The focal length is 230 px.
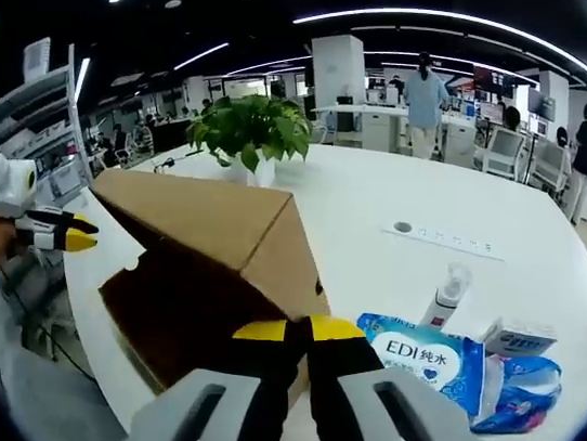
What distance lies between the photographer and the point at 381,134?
276.7 cm

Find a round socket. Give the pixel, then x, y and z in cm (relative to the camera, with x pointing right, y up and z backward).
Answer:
(403, 227), at (24.1, -1.5, -46.1)

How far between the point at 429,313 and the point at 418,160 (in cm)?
79.5

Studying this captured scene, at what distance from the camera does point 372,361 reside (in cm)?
6.9

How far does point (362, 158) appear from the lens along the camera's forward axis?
34.50 inches

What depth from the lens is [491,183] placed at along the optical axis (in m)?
0.615

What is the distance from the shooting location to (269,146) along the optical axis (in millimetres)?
583

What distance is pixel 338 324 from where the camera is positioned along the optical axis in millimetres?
99

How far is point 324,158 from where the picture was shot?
90.8 cm

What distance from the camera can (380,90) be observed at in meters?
4.522

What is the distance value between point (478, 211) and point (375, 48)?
6.381 meters

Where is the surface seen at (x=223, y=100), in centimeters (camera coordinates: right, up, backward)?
(-19.8, 33.6, -55.6)

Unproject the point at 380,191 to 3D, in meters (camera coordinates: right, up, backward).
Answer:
(0.249, 0.083, -0.616)

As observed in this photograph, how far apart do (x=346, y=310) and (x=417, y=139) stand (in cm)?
263.8

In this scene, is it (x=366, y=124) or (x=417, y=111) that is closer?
(x=417, y=111)

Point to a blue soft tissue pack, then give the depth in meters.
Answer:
(426, 365), 0.174 meters

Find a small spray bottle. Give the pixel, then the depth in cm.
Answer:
(445, 295), 19.4 cm

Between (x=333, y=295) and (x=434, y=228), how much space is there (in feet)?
0.973

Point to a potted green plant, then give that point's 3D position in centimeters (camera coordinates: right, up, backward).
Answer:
[251,132], at (-11.2, 23.3, -57.0)

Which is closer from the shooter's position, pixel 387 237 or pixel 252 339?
pixel 252 339

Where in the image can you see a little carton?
(519,338)

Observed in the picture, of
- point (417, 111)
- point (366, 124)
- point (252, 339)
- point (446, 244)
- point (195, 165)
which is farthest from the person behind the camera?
point (366, 124)
